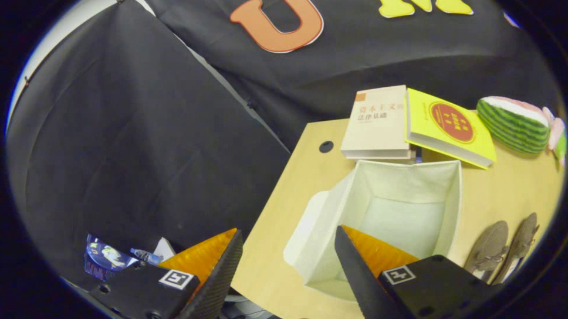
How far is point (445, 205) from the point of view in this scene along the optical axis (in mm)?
293

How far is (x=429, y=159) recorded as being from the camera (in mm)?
396

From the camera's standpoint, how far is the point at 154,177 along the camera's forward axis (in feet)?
2.474

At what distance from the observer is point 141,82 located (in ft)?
1.994

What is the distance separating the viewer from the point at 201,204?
90.5cm

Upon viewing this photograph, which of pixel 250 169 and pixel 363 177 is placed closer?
pixel 363 177

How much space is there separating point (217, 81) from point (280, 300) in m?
0.976

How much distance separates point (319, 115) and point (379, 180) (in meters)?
0.539

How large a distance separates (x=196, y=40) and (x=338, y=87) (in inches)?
27.73

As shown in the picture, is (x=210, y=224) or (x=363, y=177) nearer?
(x=363, y=177)

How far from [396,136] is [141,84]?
96.8 centimetres

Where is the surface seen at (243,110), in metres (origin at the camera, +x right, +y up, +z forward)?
(-0.195, 0.268, 0.878)

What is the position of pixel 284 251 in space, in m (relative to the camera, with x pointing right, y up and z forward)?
(0.002, -0.289, 0.473)

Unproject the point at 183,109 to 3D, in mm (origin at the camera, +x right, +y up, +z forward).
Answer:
(-446, 252, 749)

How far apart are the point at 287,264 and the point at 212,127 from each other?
71.1 centimetres

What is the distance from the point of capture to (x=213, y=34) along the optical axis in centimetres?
63.2

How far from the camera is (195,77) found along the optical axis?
735 millimetres

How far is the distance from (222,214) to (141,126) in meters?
0.668

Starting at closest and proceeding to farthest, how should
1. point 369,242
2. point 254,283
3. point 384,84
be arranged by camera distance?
point 369,242, point 254,283, point 384,84

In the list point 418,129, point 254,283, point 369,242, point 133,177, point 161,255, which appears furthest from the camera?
point 161,255

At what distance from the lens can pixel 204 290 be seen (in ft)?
0.204

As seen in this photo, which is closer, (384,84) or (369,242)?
(369,242)

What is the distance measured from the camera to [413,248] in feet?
0.931
